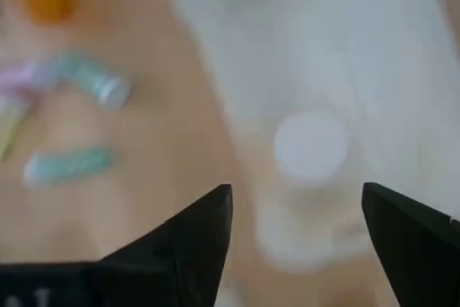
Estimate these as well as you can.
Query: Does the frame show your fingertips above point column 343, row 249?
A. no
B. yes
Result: B
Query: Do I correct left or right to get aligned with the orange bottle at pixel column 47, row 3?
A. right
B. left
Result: B
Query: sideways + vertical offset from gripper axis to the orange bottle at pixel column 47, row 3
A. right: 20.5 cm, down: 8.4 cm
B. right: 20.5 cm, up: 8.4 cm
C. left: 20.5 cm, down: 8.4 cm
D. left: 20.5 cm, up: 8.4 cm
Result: D
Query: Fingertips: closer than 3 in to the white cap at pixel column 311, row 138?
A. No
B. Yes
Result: A
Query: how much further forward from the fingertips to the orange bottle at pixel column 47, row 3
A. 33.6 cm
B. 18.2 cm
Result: B
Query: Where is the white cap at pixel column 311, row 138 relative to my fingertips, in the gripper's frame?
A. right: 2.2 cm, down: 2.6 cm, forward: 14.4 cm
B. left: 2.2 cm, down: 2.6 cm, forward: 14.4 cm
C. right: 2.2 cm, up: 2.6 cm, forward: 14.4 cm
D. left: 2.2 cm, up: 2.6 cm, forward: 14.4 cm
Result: A
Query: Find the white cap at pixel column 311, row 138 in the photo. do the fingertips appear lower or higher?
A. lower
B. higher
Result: A
